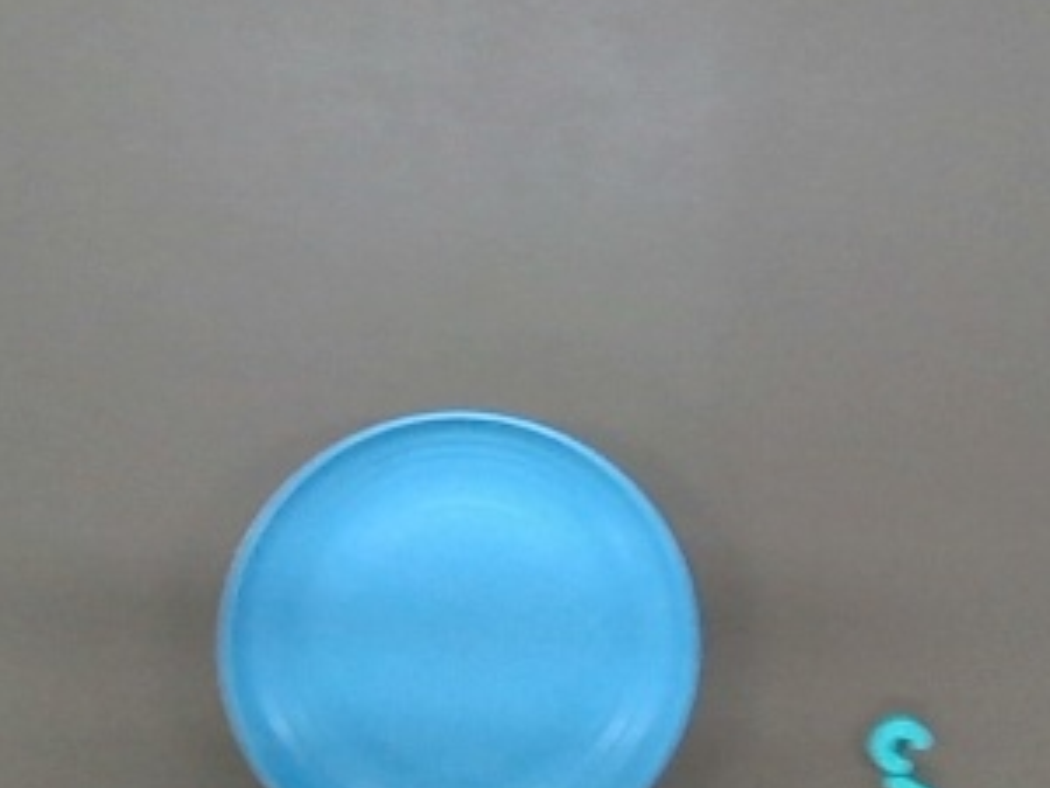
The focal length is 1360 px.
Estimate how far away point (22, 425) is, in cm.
58.2
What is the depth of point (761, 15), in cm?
58.0
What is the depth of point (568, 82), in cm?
57.9
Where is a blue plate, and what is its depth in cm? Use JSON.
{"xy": [460, 604], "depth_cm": 58.7}
